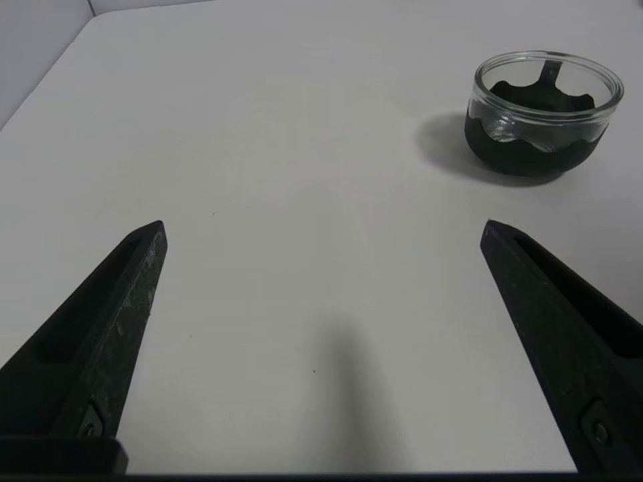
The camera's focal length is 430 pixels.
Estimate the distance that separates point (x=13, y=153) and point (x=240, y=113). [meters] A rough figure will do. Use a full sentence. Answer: The Euclidean distance from point (x=13, y=153) to point (x=240, y=113) measures 0.18 m.
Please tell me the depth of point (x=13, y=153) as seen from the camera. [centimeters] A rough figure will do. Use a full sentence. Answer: From the lens, point (x=13, y=153) is about 31 cm away.
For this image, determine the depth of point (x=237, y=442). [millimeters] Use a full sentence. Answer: The camera is separated from point (x=237, y=442) by 170 mm.
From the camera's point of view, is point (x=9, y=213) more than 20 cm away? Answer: yes
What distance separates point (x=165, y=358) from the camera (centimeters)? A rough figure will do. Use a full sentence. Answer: The distance from the camera to point (x=165, y=358) is 19 cm.
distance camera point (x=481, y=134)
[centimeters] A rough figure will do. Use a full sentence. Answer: From the lens, point (x=481, y=134) is about 26 cm away.
